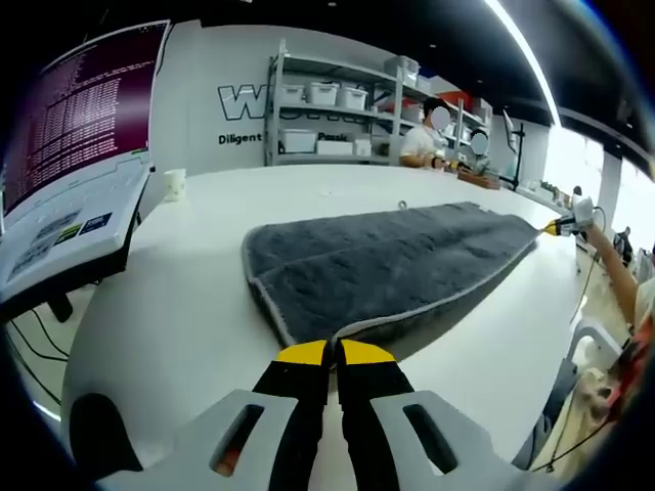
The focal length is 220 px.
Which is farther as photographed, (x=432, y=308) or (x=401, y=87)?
(x=401, y=87)

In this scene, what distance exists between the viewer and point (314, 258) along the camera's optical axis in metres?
0.249

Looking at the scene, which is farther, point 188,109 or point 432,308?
point 188,109

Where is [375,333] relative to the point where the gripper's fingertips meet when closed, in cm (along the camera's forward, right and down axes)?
(2.6, 3.4, 1.5)

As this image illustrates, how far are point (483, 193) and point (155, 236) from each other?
4.208 feet

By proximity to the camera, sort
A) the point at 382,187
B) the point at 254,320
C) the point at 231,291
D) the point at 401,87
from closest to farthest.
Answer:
the point at 254,320 → the point at 231,291 → the point at 382,187 → the point at 401,87

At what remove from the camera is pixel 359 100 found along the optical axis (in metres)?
2.063

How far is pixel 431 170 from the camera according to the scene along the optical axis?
1.454 m

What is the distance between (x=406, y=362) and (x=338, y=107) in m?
2.403

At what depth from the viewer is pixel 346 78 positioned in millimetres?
2334

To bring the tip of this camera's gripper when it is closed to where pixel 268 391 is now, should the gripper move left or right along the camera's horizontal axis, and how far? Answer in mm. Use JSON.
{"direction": "left", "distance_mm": 21}

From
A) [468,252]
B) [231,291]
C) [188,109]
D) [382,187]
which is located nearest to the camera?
[231,291]

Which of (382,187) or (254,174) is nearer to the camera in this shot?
(382,187)

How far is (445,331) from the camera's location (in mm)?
169

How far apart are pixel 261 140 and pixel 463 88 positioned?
443.4 centimetres

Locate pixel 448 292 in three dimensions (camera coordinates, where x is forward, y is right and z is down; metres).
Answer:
(0.202, 0.123, 0.049)

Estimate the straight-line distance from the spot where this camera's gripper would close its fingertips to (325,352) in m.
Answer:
0.027

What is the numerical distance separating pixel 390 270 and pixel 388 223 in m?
0.164

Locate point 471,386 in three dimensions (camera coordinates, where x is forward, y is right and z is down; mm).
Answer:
(118, 110, 111)

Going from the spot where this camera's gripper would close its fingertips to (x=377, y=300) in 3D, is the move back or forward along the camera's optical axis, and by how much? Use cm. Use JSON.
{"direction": "forward", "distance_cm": 7.2}

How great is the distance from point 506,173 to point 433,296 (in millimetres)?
2317

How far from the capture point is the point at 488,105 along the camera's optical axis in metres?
3.358

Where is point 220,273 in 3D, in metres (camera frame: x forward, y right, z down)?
(0.233, -0.133, 0.033)

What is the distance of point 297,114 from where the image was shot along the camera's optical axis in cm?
239.0

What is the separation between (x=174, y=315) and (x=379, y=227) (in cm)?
32.0

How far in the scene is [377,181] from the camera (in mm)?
769

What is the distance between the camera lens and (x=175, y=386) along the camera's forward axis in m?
0.104
